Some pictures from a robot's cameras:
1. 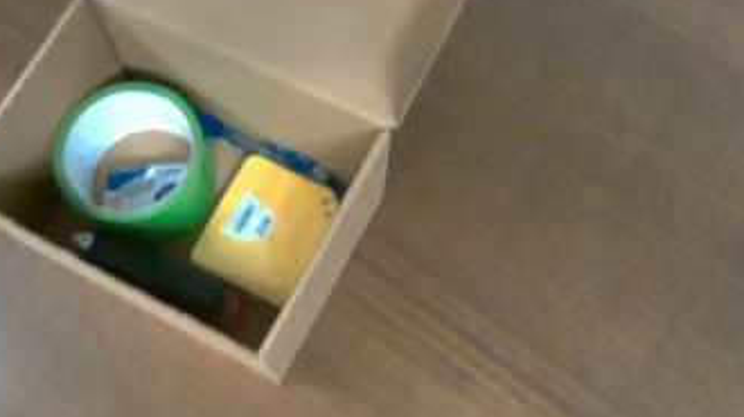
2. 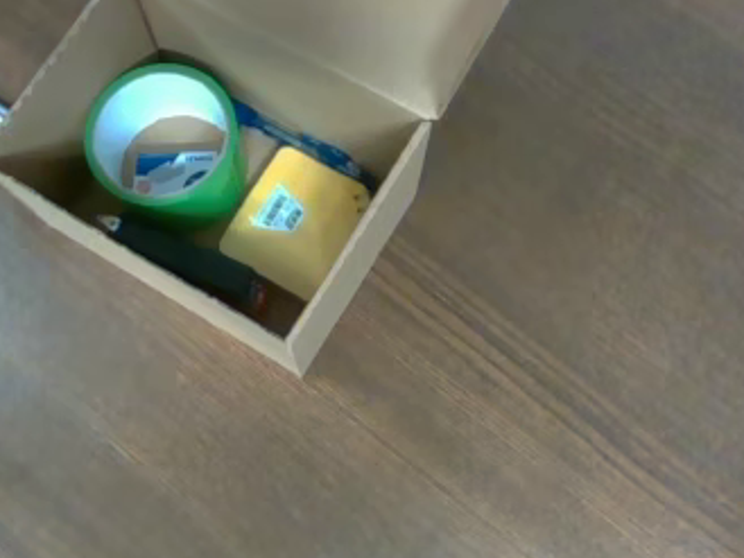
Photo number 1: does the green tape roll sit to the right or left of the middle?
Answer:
Left.
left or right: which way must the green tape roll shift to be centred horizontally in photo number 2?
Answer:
Right.
